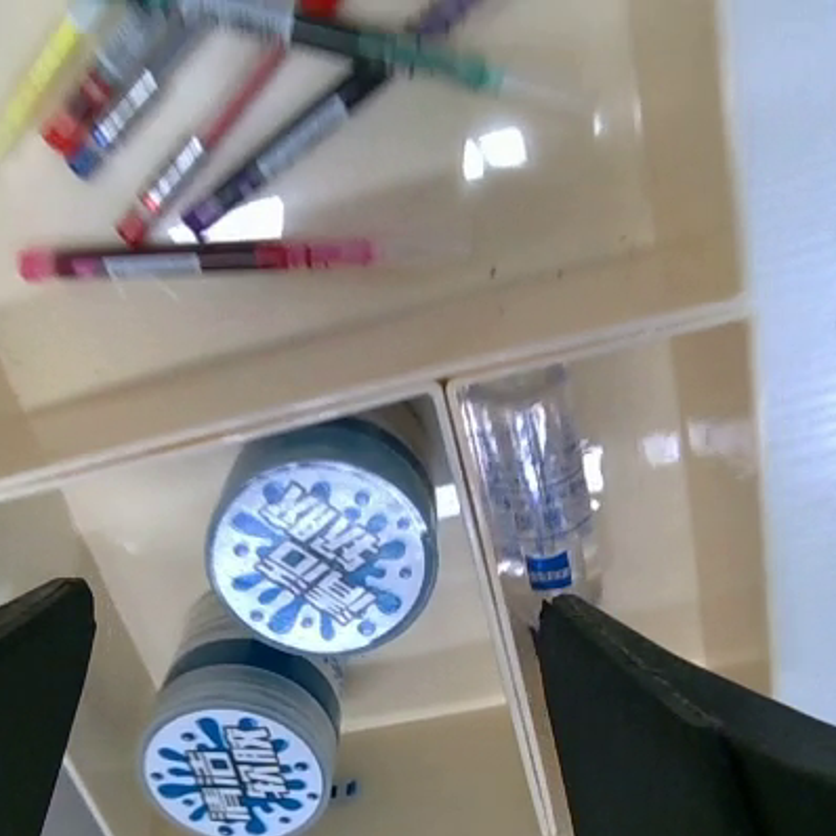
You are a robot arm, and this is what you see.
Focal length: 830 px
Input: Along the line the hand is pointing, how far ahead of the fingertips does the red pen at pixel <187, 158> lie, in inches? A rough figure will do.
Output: About 6 inches.
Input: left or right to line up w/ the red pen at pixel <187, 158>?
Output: Left.
